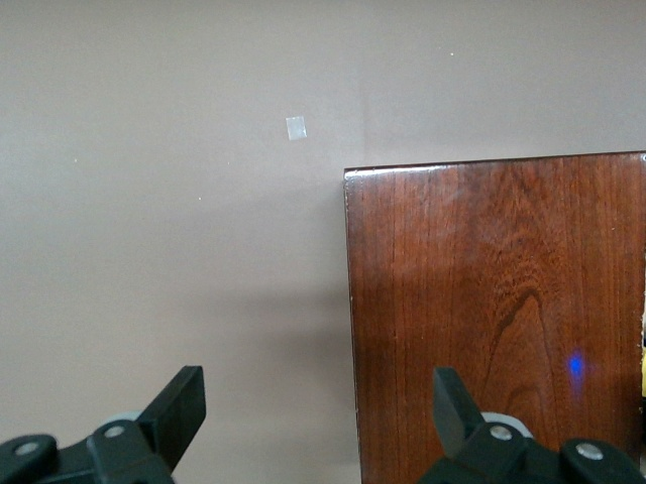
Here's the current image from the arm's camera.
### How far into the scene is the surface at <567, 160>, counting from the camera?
That's 0.325 m.

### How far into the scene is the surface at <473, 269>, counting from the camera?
That's 0.336 m.

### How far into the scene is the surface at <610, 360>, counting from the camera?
That's 0.344 m.

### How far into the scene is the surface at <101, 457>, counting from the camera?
That's 0.099 m.

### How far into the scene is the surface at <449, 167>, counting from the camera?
That's 0.328 m.

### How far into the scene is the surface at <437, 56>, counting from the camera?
That's 0.519 m.

